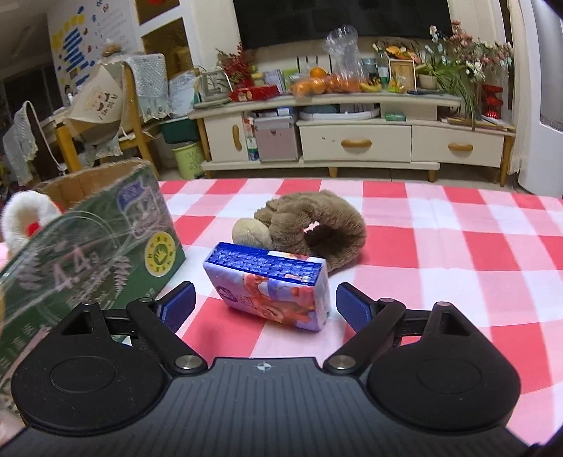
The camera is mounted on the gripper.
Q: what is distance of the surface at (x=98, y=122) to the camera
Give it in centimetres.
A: 113.5
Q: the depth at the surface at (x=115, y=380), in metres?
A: 0.046
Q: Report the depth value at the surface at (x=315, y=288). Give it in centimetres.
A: 13.1
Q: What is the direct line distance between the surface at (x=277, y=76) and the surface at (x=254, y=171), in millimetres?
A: 548
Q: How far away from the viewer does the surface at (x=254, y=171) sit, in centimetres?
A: 144.8
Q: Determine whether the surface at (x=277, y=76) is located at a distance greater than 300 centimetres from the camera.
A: no
